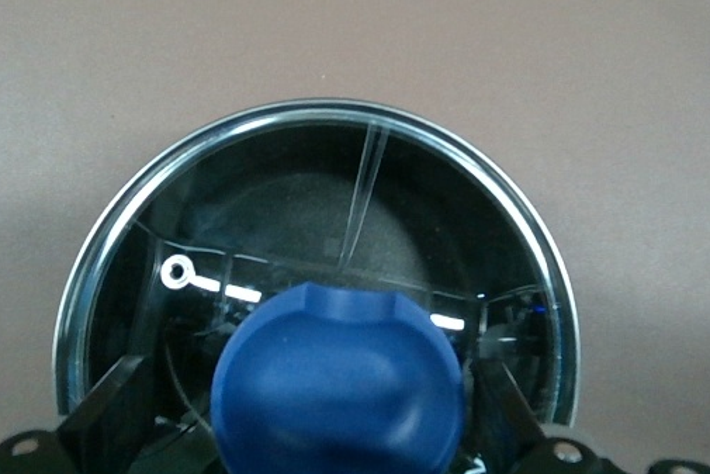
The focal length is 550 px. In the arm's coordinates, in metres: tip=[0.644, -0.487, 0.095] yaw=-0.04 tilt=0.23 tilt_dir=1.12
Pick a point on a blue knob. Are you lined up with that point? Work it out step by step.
Blue knob: pixel (338, 397)
Going straight down, the gripper lands at: (314, 390)
Offset right in the image ≈ 0.005 m
Offset up in the image ≈ 0.008 m
Image right, in the arm's axes = (cos(yaw), sin(yaw)) = (cos(-0.04), sin(-0.04)) = (0.999, -0.040)
Image up, in the arm's axes = (-sin(yaw), cos(yaw)) = (0.040, 0.999)
Move = offset right × image right + offset up × image up = 0.005 × (0.999, -0.040) + 0.008 × (0.040, 0.999) = (0.005, 0.008) m
New position = tip + move = (0.644, -0.487) + (0.005, 0.008) = (0.649, -0.479) m
Distance to move = √(0.005² + 0.008²) = 0.009 m
Lined up (within 0.02 m)? 0.009 < 0.02, so yes
